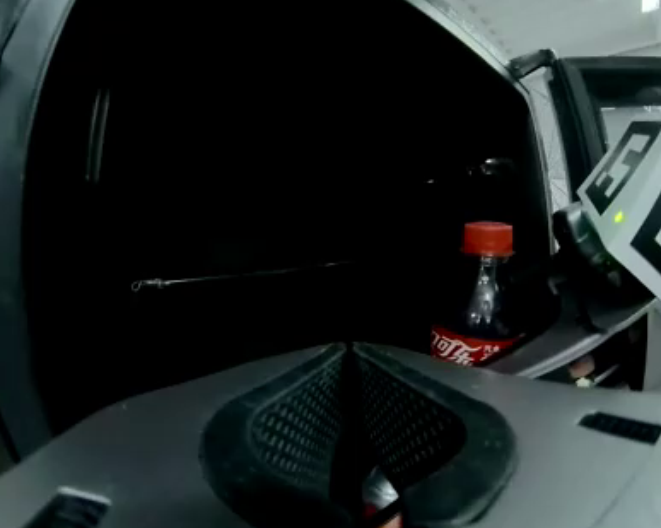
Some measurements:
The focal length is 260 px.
camera range to the spot at (426, 443): 7.1 centimeters
the spot at (501, 252) depth: 12.2 centimeters
camera depth of the spot at (540, 375): 9.7 centimeters
the spot at (438, 385) observed depth: 7.4 centimeters
the spot at (513, 82) z-depth: 16.5 centimeters
closest to lens, the spot at (315, 412) or the spot at (479, 269): the spot at (315, 412)
